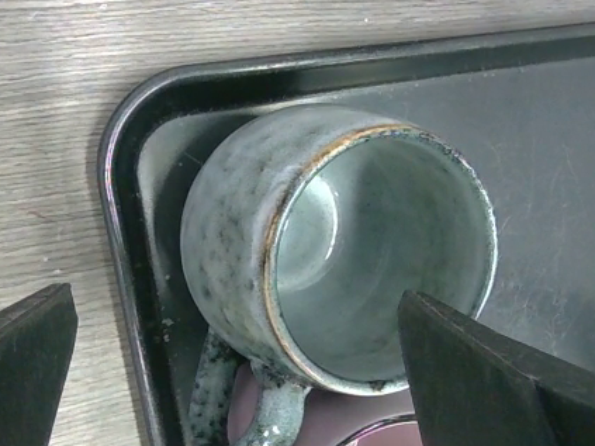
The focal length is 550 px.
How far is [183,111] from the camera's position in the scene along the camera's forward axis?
0.213m

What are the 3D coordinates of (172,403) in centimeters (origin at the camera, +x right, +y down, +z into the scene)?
(-5.2, 7.5, 22.3)

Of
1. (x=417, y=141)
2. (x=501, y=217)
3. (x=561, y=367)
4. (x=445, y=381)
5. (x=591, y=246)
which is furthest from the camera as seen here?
(x=591, y=246)

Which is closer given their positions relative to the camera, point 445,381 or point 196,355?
point 445,381

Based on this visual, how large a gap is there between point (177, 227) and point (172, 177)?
2.0 centimetres

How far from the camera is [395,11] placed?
252 millimetres

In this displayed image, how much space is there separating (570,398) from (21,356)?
98 mm

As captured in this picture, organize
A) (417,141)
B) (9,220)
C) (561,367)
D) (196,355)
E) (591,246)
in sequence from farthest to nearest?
(591,246)
(196,355)
(9,220)
(417,141)
(561,367)

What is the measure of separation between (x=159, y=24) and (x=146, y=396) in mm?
141

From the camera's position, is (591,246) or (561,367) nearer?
(561,367)

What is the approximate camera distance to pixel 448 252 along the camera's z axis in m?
0.192

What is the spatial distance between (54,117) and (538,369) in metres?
0.176

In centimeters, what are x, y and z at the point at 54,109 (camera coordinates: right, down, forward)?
(-9.0, -4.2, 19.5)

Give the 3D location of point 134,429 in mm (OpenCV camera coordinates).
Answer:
(-68, 87, 222)

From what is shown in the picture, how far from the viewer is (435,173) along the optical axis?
181 mm

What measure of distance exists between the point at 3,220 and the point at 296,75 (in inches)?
4.90

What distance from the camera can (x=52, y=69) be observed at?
19.3 centimetres

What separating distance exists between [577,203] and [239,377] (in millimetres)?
216

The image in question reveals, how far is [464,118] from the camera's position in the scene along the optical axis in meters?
0.274

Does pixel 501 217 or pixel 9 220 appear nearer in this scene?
pixel 9 220

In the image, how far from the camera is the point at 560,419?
0.253ft

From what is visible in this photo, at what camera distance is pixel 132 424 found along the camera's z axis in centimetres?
22.2

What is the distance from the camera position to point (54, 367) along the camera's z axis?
0.126m
